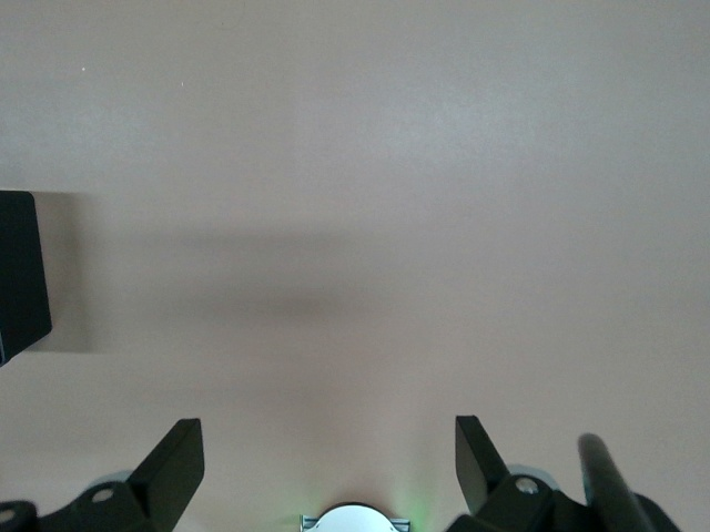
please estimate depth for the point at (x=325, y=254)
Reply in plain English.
Depth: 63.7 cm.

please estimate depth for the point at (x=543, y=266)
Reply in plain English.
Depth: 62.8 cm.

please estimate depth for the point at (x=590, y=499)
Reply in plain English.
Depth: 14.7 cm.

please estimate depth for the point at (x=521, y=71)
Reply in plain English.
Depth: 57.2 cm.

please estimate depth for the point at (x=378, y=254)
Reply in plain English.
Depth: 63.4 cm.

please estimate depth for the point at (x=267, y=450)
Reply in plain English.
Depth: 71.4 cm.

